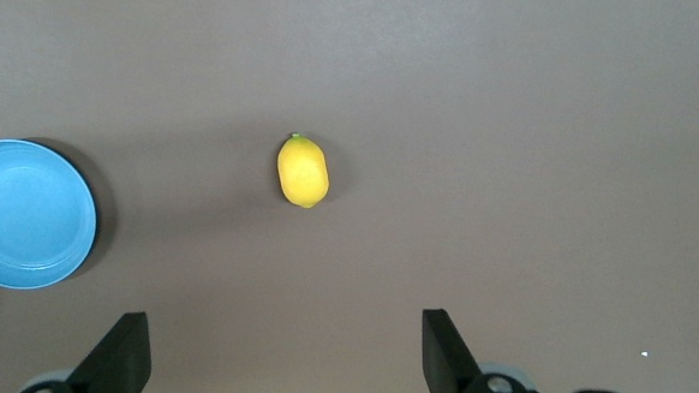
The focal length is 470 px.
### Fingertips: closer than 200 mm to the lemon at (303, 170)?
No.

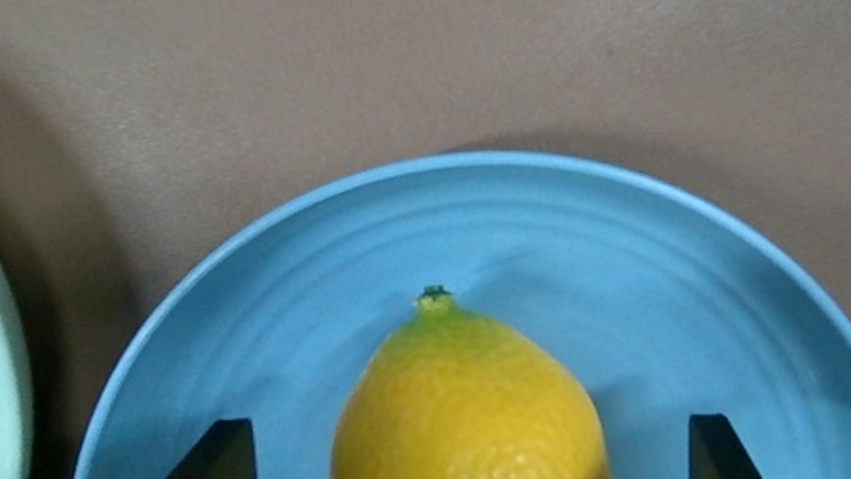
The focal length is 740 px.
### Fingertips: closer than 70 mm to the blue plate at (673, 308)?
Yes.

